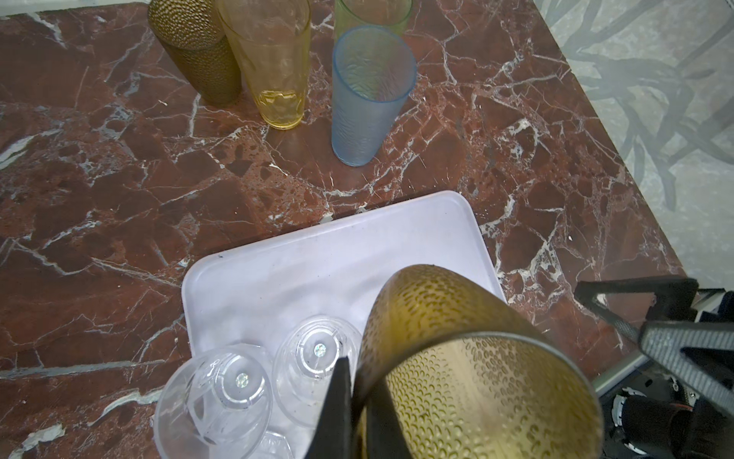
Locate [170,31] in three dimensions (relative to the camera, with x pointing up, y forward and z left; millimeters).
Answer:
(192, 268, 203)

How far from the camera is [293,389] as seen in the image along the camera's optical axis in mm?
290

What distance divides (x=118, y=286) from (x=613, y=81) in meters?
0.86

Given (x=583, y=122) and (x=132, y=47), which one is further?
(x=583, y=122)

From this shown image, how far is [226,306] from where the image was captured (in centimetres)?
29.6

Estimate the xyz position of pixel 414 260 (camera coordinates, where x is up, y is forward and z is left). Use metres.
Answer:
(-0.041, 0.354, -0.067)

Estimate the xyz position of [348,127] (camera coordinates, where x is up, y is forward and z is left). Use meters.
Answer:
(0.104, 0.286, 0.019)

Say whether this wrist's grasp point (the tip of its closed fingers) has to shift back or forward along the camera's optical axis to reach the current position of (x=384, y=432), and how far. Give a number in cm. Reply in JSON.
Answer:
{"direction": "back", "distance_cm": 3.1}

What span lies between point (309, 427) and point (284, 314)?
4.61 inches

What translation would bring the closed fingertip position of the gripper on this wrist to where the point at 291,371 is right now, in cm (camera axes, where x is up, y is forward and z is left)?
(-10.2, 20.0, 8.4)

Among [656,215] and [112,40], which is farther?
[656,215]

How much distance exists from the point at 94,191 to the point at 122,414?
0.23 m

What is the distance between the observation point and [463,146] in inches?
16.46

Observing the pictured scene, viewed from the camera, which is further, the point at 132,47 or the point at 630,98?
the point at 630,98

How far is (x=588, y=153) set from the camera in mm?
469

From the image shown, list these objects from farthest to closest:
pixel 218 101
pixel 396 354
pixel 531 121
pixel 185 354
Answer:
1. pixel 531 121
2. pixel 218 101
3. pixel 185 354
4. pixel 396 354

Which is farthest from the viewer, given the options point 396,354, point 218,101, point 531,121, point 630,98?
point 630,98

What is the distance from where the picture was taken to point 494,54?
18.88 inches

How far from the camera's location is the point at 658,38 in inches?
17.21

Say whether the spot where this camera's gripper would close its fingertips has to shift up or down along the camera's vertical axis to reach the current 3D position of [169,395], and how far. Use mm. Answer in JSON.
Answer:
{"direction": "down", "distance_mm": 70}

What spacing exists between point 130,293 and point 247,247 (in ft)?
0.43

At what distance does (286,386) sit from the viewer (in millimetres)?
290

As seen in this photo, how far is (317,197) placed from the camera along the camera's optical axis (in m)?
0.35

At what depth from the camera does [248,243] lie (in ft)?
1.05

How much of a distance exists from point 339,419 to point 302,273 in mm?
269

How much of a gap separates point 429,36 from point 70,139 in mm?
535

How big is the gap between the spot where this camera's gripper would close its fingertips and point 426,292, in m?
0.04
